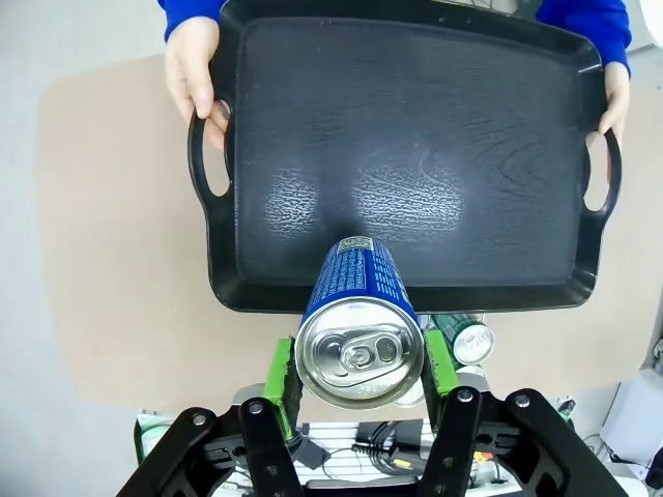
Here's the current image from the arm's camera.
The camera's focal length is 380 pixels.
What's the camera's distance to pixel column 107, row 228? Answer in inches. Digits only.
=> 20.4
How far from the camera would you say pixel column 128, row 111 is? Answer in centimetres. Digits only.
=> 48.3
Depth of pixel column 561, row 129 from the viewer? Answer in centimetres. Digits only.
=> 31.9
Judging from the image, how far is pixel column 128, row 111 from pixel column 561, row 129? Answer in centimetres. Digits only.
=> 57.1
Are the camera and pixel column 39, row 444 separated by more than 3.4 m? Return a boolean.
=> false
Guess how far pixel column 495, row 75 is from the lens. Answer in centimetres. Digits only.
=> 30.9
